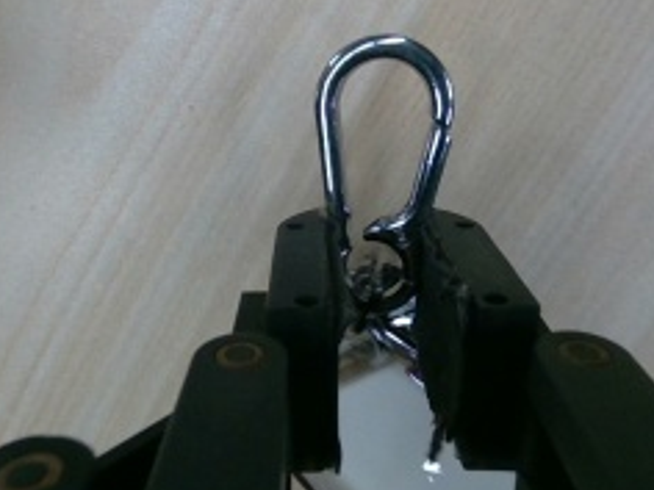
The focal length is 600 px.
dist the spot at <608, 117> to the carabiner clip at <386, 134> in cm? No need to be exact. Use a full sentence.
The Euclidean distance from the spot at <608, 117> to the carabiner clip at <386, 134> measures 5 cm.
So how far away from us is the carabiner clip at <386, 134> in this picture in cm? No need to be exact. Use a full sentence.
Seen from the camera, the carabiner clip at <386, 134> lies at a depth of 12 cm.
What is the distance between the spot at <211, 269> and the spot at <18, 386>, measured point to point in cm? No need to be exact. Use a full sentence.
The spot at <211, 269> and the spot at <18, 386> are 5 cm apart.
